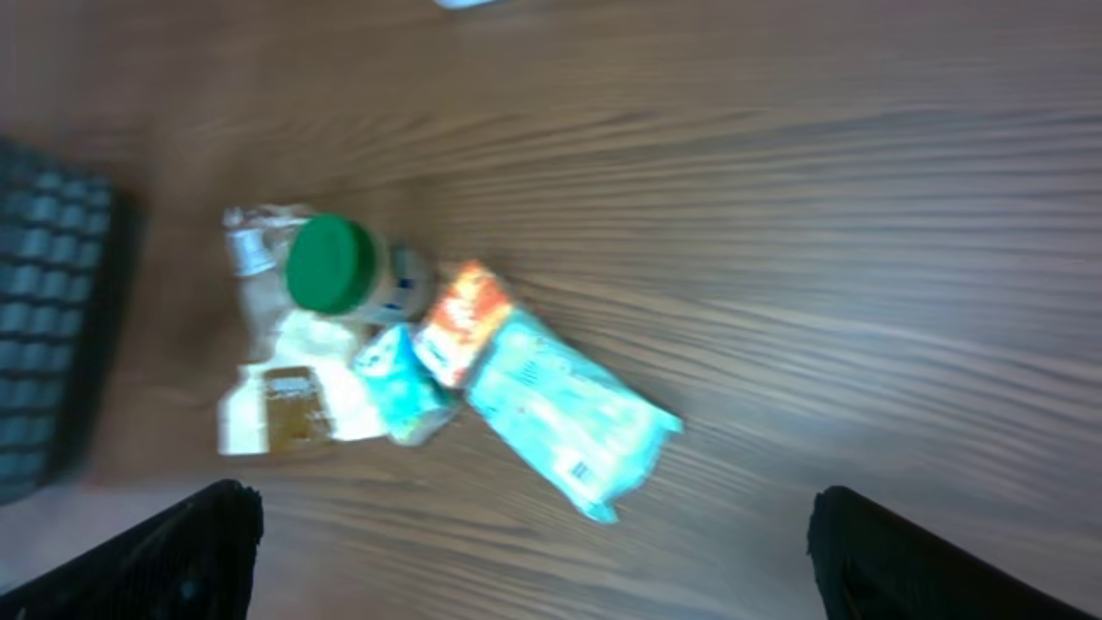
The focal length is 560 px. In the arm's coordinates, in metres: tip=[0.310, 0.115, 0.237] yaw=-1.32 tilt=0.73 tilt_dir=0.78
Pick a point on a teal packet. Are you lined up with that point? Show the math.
Teal packet: pixel (575, 422)
Spot straight below the gripper: (729, 444)
Gap right in the image ≈ -0.085 m
Gap up in the image ≈ 0.012 m
Image right, in the arm's axes = (cos(yaw), sin(yaw)) = (cos(-1.32), sin(-1.32)) = (0.248, -0.969)
Image up, in the arm's axes = (-sin(yaw), cos(yaw)) = (0.969, 0.248)
Move = gap right * image right + gap up * image up = -0.085 * (0.248, -0.969) + 0.012 * (0.969, 0.248) = (-0.009, 0.085) m
New position = tip + move = (0.310, 0.115) + (-0.009, 0.085) = (0.301, 0.200) m
Length of the move = sqrt((-0.009)^2 + 0.085^2) = 0.085 m
Lined up (within 0.02 m)? 0.085 >= 0.02, so no
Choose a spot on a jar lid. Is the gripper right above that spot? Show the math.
Jar lid: pixel (331, 269)
Spot straight below the gripper: (729, 444)
Gap right in the image ≈ -0.230 m
Gap up in the image ≈ 0.109 m
Image right, in the arm's axes = (cos(yaw), sin(yaw)) = (cos(-1.32), sin(-1.32)) = (0.248, -0.969)
Image up, in the arm's axes = (-sin(yaw), cos(yaw)) = (0.969, 0.248)
Move = gap right * image right + gap up * image up = -0.230 * (0.248, -0.969) + 0.109 * (0.969, 0.248) = (0.049, 0.250) m
New position = tip + move = (0.310, 0.115) + (0.049, 0.250) = (0.359, 0.365) m
Length of the move = sqrt(0.049^2 + 0.250^2) = 0.255 m
Lined up (within 0.02 m)? 0.255 >= 0.02, so no
